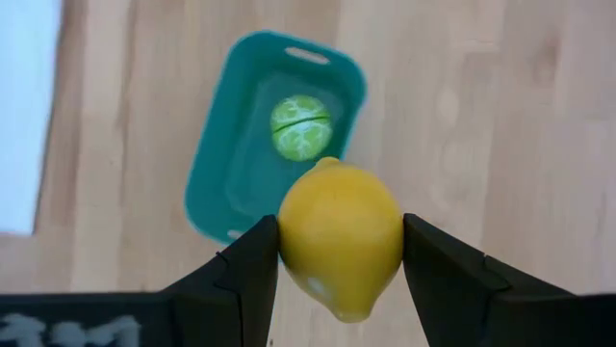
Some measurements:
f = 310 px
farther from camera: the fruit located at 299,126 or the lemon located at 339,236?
the fruit
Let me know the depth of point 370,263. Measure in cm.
9 cm
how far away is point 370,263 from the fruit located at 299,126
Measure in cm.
16 cm
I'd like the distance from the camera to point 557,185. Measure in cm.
27 cm
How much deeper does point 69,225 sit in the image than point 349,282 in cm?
21 cm
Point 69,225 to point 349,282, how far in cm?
32 cm
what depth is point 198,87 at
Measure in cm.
29 cm
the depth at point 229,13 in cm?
28 cm
